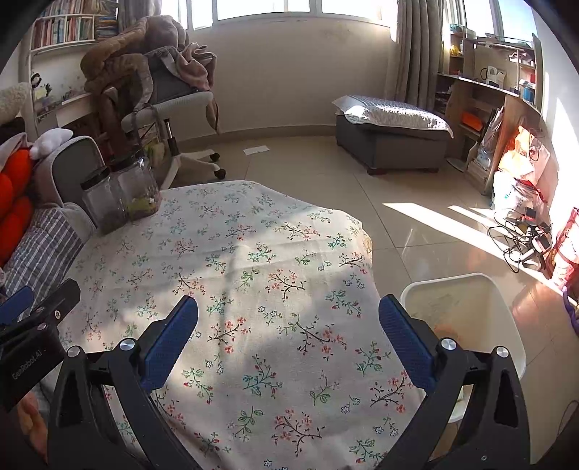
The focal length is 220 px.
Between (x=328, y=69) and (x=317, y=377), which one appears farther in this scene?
(x=328, y=69)

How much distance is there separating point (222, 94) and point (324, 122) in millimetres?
861

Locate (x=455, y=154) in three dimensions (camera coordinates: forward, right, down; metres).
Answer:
(1.408, 1.409, -0.695)

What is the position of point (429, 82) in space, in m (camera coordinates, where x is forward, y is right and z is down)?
(1.153, 1.076, -1.182)

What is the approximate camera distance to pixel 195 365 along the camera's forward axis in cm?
22.4

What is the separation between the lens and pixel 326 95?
1494 mm

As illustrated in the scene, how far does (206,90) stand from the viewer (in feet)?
2.872

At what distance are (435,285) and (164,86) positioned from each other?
1280 mm

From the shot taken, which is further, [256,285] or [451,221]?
[451,221]

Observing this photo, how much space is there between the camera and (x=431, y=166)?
44.58 inches

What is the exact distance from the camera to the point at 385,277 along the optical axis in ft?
2.064

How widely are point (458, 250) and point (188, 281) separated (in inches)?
34.98

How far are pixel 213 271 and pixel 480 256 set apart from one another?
933mm

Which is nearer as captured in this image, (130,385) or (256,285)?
(130,385)

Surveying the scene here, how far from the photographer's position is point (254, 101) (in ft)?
4.990

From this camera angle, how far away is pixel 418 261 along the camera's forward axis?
2.179 ft

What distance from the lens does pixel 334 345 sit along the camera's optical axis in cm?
23.5

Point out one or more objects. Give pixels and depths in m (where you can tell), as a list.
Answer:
- floral-cloth tabletop (253, 253): 0.363 m
- white plastic bin (506, 311)
